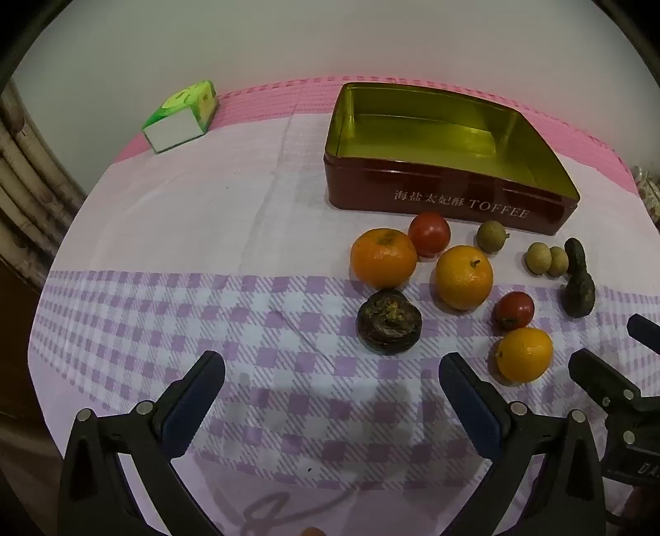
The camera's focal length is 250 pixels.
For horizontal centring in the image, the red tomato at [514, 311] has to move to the left.
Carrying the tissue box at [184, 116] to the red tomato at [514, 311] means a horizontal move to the right in the frame.
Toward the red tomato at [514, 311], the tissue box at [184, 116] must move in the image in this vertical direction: down.
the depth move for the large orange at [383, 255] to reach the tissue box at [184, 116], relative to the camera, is farther
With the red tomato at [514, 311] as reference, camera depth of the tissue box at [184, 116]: farther.
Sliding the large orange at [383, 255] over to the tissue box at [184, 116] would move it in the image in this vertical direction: up.
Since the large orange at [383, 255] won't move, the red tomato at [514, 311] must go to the left in the image to meet it.
